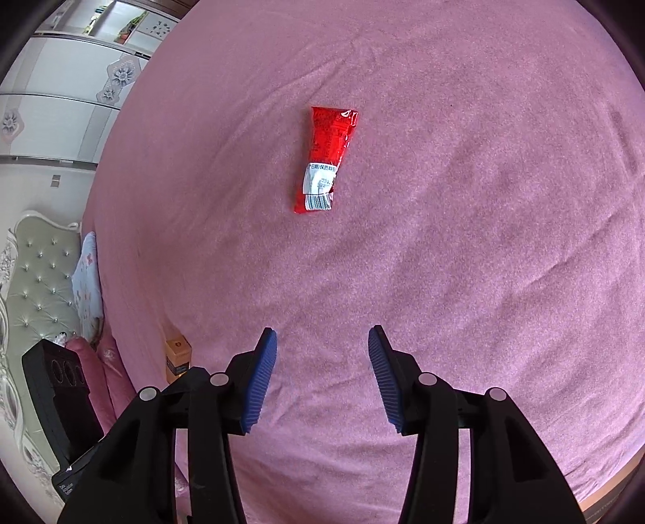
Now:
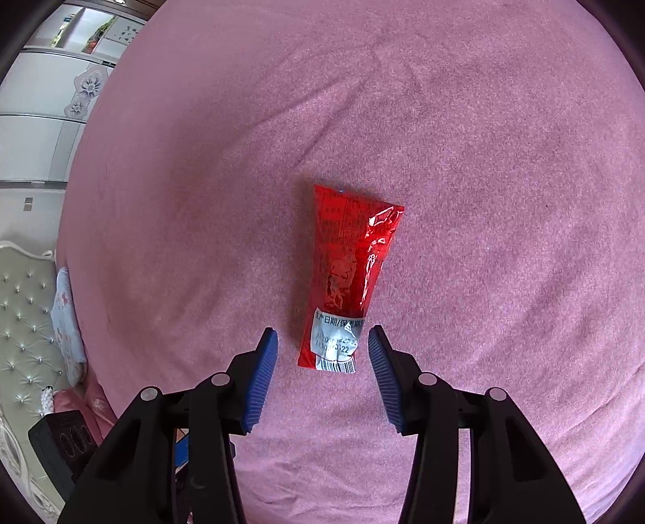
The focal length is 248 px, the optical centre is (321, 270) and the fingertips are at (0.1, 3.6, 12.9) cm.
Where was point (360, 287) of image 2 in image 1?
[333, 147]
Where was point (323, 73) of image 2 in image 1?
[323, 57]
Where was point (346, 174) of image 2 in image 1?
[331, 104]
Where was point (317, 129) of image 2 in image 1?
[317, 86]
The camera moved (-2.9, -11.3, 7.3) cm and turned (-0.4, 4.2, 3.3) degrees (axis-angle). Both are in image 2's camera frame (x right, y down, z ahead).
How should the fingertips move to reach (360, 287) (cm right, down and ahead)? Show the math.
Same point in image 1: (333, 147)
Lens distortion: too large to triangulate
Depth ≈ 11.6 cm
Right of the camera = (x − centre x) × depth ÷ focal length = (360 − 321) × 11.6 ÷ 248 = 1.8 cm
Down from the camera = (y − centre y) × depth ÷ focal length = (287 − 270) × 11.6 ÷ 248 = 0.8 cm
From the fingertips = (right, down, depth) − fingertips = (1.8, 0.8, 11.6) − (0.1, 3.6, 12.9) = (1.7, -2.8, -1.3) cm
Would closing now pinch that exact spot? no
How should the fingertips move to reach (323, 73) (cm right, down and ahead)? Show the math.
Same point in image 1: (323, 57)
Lens distortion: too large to triangulate
Depth ≈ 13.2 cm
Right of the camera ≈ 0.2 cm
Down from the camera ≈ -13.7 cm
From the fingertips = (right, down, depth) − fingertips = (0.2, -13.7, 13.2) − (0.1, 3.6, 12.9) = (0.1, -17.3, 0.3) cm
Would closing now pinch that exact spot? no
